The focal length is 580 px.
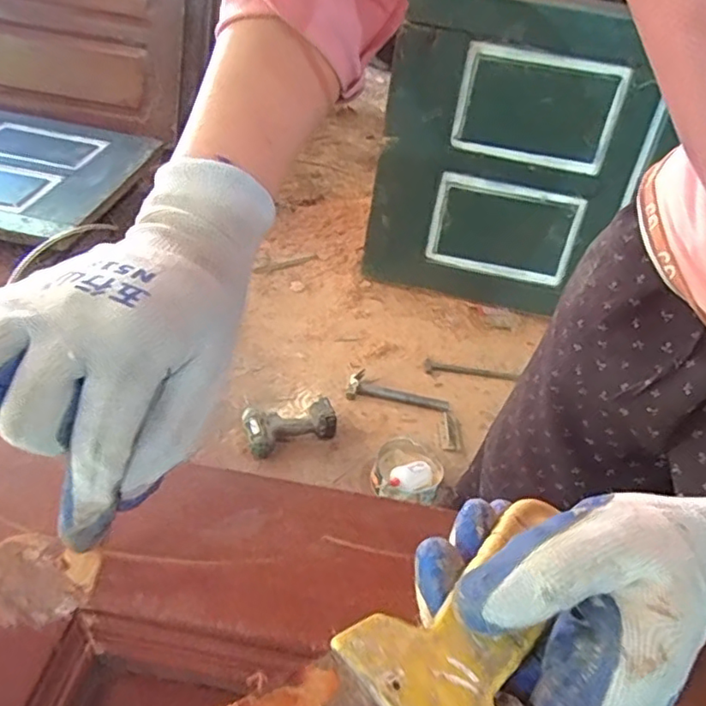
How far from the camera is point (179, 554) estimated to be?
0.27m

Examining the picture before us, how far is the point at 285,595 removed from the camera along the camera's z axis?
0.26 metres

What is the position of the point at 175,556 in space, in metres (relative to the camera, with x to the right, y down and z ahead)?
(-0.081, 0.093, 0.264)

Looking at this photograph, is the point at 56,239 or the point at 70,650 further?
the point at 56,239

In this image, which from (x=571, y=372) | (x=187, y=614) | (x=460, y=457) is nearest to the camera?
(x=187, y=614)

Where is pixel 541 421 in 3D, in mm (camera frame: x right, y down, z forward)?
(185, 67, 567)

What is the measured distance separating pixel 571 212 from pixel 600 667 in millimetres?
1659

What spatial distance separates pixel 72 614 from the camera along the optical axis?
9.37 inches

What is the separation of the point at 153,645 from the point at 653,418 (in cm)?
40.5

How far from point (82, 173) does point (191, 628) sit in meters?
2.15

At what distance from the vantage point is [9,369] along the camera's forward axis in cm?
20.7

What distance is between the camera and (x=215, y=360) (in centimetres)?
24.3

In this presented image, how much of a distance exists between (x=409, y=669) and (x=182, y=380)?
135mm

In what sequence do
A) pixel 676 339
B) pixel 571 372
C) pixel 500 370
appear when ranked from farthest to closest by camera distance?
pixel 500 370 → pixel 571 372 → pixel 676 339

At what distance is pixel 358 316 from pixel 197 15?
1.45 metres

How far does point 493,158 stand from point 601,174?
0.982 ft

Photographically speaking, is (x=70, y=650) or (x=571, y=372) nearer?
(x=70, y=650)

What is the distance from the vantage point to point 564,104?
152.1 centimetres

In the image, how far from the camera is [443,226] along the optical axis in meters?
1.76

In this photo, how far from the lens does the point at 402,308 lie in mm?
1813

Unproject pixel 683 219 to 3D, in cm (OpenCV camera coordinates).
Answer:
(24.9, -10.0, 43.6)

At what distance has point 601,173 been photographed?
5.251ft

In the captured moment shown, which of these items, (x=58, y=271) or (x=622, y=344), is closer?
(x=58, y=271)
